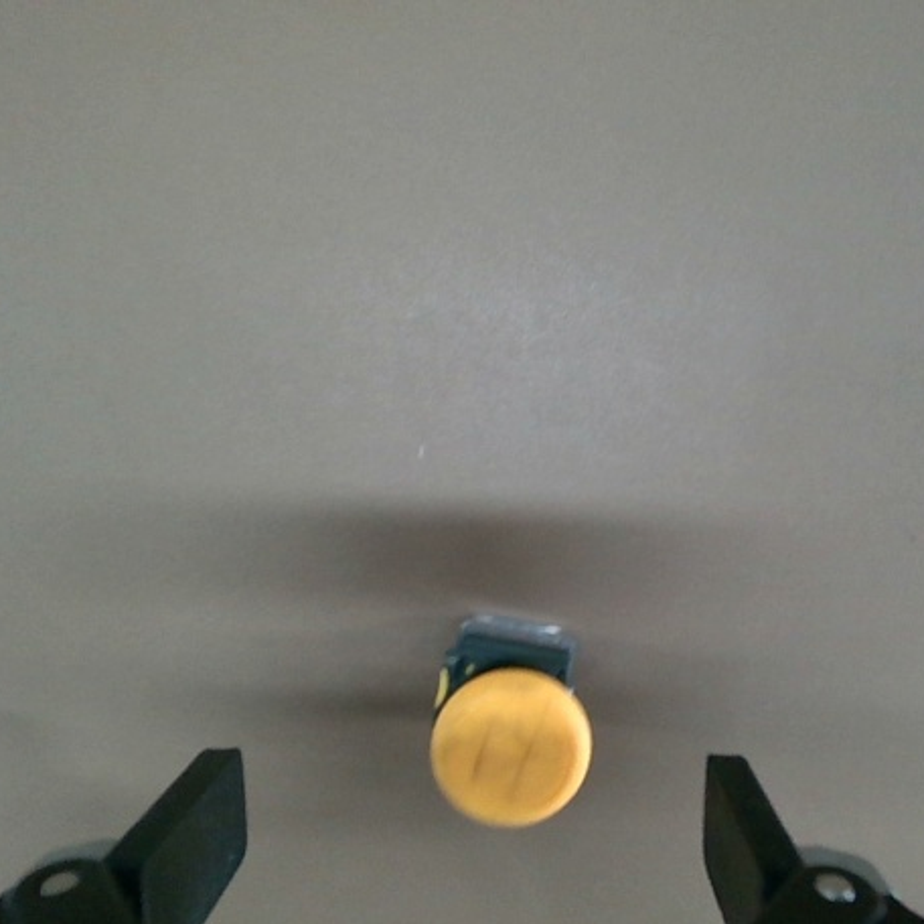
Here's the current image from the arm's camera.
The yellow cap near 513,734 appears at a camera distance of 18.9 cm.
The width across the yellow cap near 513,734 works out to 3.8 cm.
